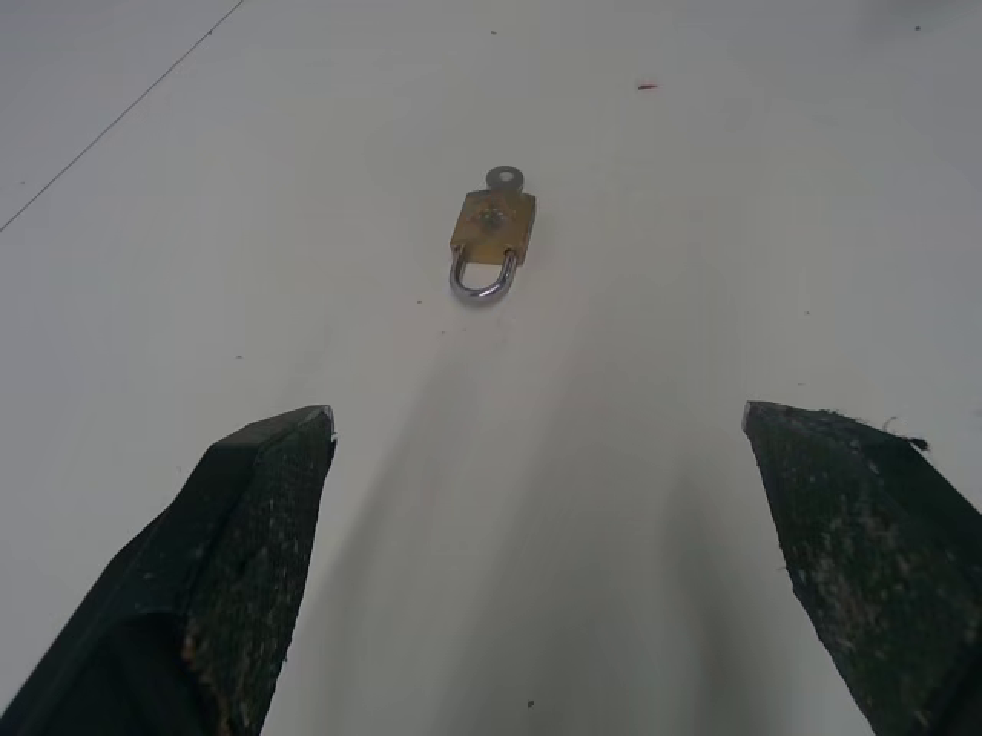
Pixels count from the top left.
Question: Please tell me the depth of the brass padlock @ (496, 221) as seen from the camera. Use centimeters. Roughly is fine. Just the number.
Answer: 19

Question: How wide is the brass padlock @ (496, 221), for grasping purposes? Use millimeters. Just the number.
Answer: 23

